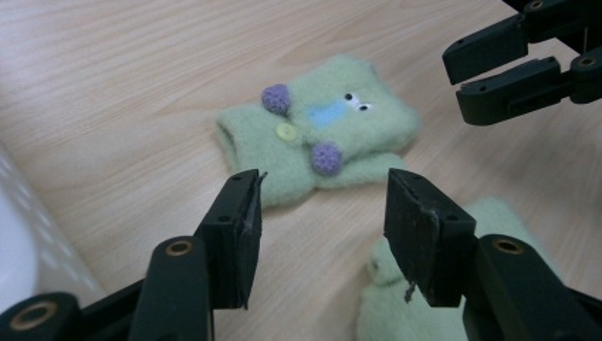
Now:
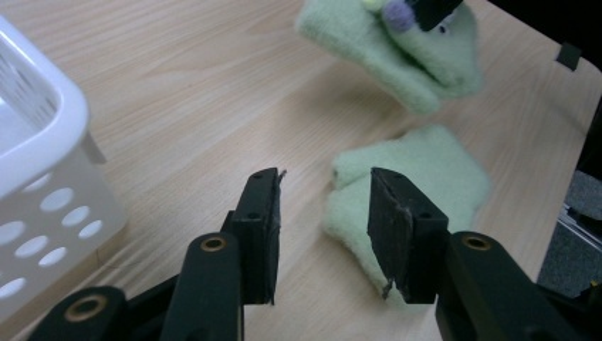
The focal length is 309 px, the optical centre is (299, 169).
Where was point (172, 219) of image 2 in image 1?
hidden
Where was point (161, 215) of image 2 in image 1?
hidden
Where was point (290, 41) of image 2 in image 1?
hidden
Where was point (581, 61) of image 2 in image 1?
out of view
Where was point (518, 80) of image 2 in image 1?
[586, 133]
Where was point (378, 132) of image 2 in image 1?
hidden
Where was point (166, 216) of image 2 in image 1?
hidden
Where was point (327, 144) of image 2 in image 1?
[363, 212]
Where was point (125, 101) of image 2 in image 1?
[130, 147]
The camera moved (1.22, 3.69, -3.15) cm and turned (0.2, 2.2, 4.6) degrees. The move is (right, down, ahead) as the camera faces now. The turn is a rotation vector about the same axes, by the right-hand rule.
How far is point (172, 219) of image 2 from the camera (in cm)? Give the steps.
Match in image 1: hidden, so can't triangulate
Depth by eye ~ 15.2 cm
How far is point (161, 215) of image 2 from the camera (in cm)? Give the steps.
Match in image 1: hidden, so can't triangulate
Depth by eye ~ 15.2 cm
